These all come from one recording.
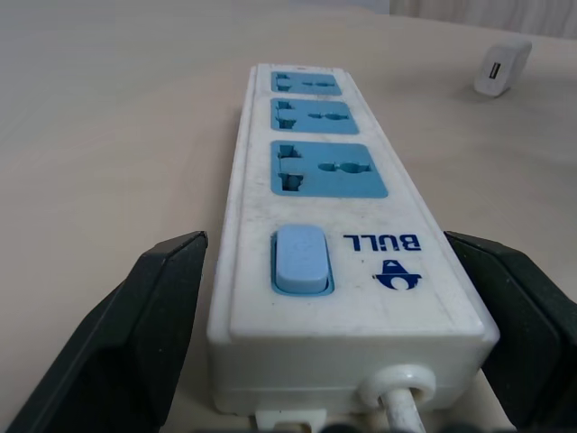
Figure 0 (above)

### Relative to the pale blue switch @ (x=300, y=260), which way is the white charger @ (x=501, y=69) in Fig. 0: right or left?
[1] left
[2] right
2

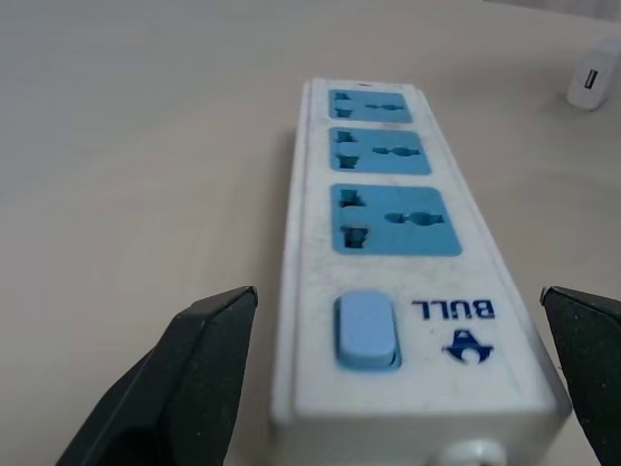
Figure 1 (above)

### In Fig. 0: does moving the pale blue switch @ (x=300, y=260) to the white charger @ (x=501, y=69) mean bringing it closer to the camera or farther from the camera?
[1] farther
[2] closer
1

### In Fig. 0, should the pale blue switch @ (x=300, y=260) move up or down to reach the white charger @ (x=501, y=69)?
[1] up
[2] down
1

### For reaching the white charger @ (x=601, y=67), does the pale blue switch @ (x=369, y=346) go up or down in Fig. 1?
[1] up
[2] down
1

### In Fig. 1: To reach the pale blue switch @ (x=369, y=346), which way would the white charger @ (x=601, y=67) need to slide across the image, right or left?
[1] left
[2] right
1

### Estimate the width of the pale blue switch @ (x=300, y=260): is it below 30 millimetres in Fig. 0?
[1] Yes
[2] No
1

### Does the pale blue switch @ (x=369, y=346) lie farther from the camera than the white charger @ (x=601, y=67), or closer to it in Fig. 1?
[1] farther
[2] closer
2

